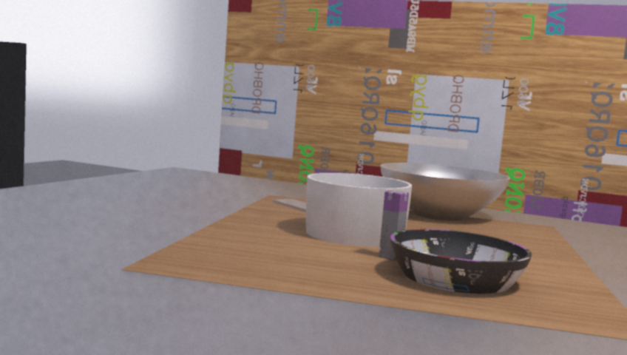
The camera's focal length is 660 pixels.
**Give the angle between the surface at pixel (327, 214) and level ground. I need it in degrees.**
87

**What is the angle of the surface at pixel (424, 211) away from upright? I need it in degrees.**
53

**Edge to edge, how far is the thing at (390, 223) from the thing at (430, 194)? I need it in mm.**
180

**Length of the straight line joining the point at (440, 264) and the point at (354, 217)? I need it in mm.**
157

